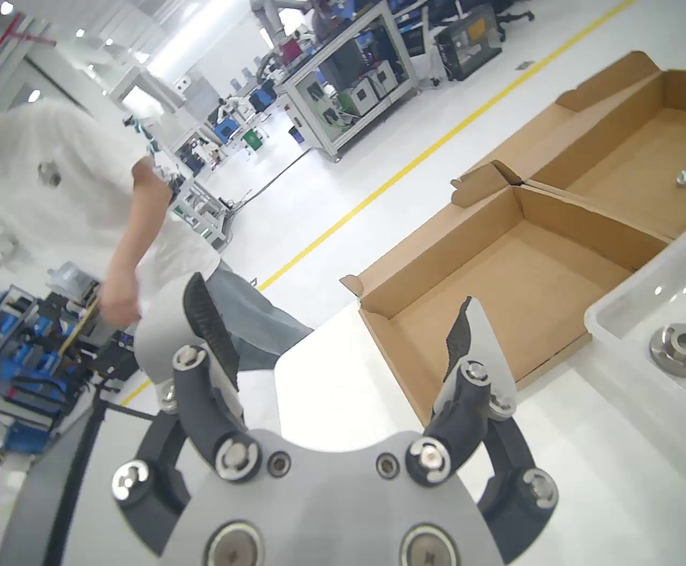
**How far from the camera would you say the surface at (385, 272) is in feet? No need to be exact.**
~2 ft

**How far from the camera would you say the surface at (322, 258) is in feet? No need to be exact.**
~7 ft

**How far from the camera would you say the surface at (98, 313) is in feet? No need to be exact.**
~11 ft

